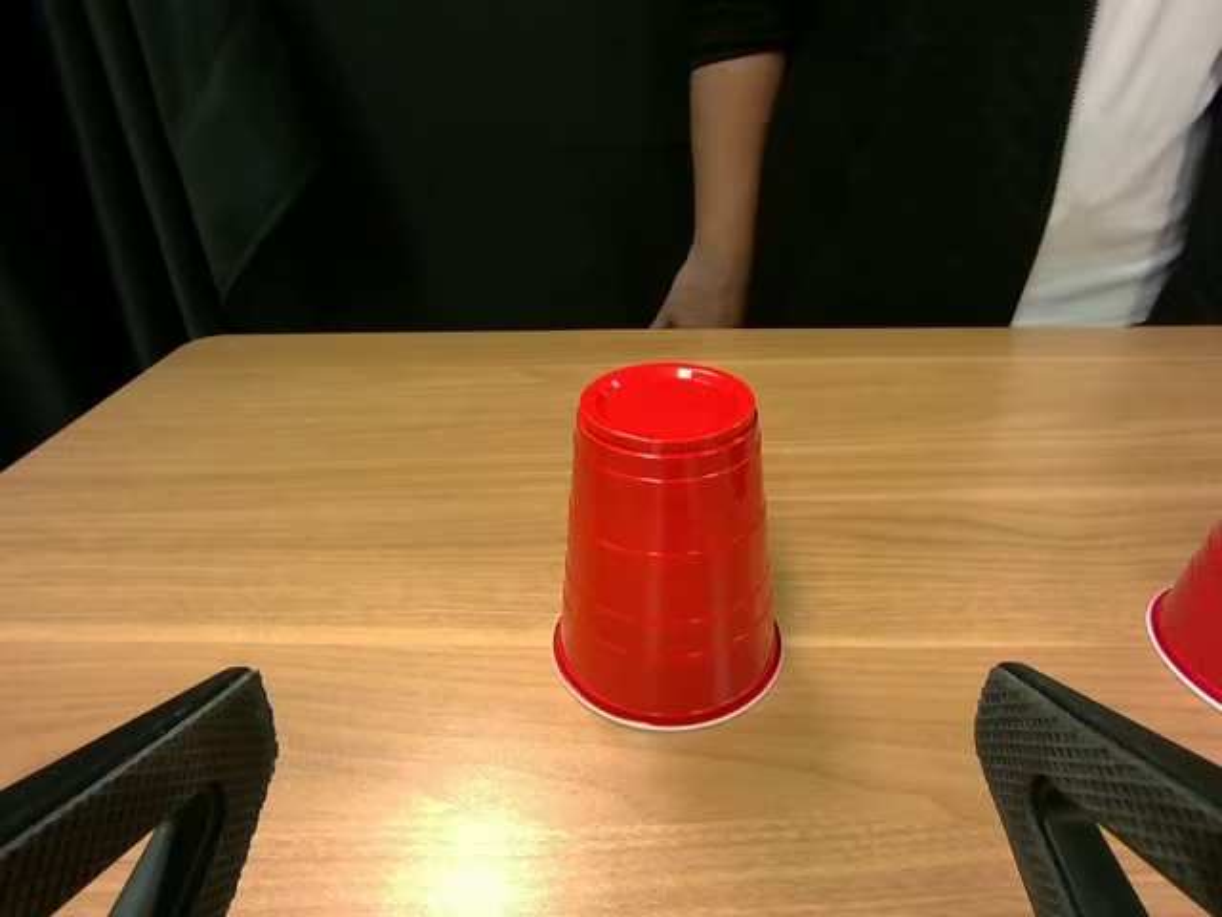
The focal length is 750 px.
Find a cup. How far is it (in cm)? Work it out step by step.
Location: (669, 635)
Edge pixels: (667, 363), (667, 728)
Span in the image = 728 - 363 = 365 px
Physical span ~ 13.6 cm
Distance from the camera = focal length * physical span / span in the image = 750 * 13.6 / 365 = 27.9 cm
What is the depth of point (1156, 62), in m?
0.542
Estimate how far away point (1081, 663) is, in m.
0.298
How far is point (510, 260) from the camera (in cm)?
67.8
